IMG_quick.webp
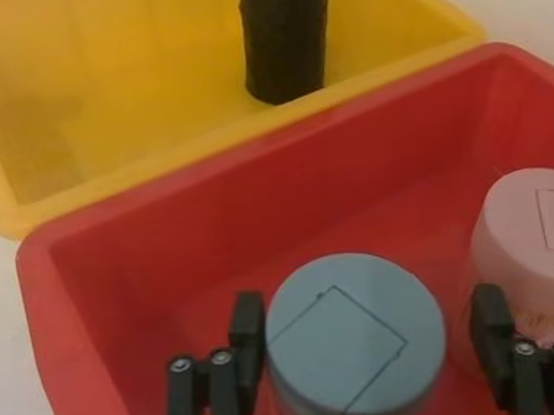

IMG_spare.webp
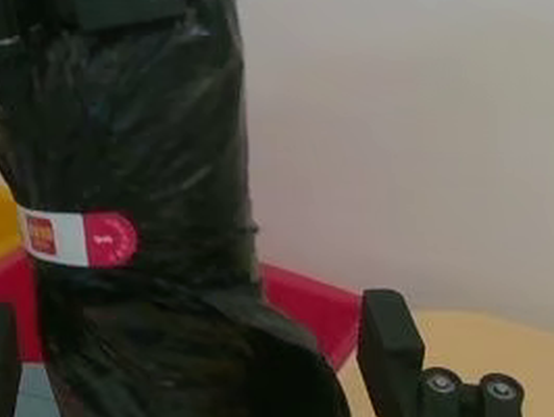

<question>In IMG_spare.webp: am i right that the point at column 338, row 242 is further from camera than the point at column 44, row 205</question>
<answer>Yep.</answer>
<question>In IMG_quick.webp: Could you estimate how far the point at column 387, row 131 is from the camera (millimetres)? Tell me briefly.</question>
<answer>259 mm.</answer>
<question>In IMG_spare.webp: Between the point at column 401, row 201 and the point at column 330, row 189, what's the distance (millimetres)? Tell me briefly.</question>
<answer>About 39 mm, straight-line.</answer>
